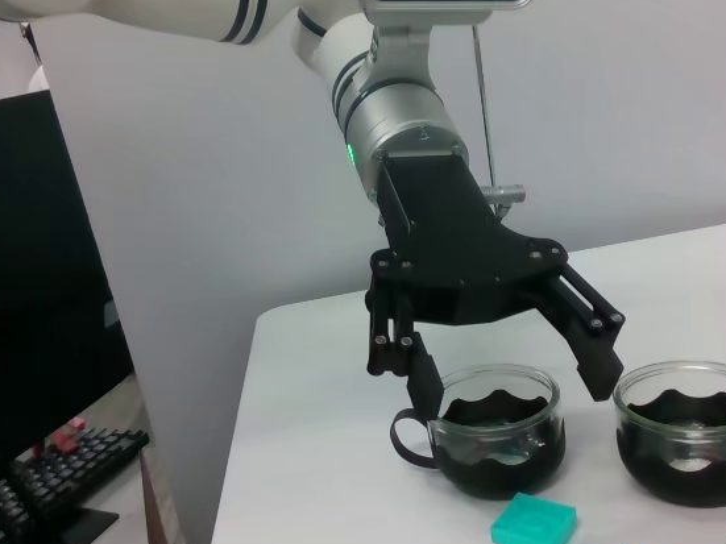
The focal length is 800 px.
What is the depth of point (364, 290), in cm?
77.9
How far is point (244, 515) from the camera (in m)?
0.466
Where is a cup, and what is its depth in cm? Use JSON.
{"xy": [712, 416], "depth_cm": 43.4}
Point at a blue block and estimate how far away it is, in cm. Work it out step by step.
Location: (534, 526)
Edges: (500, 516), (568, 537)
Size in the image = sqrt((568 - 500)^2 + (537 - 516)^2) = 71 px
True size ≈ 3.3 cm
Distance from the camera = focal length * true size / size in the image = 800 * 3.3 / 71 = 37.2 cm
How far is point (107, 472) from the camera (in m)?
0.936
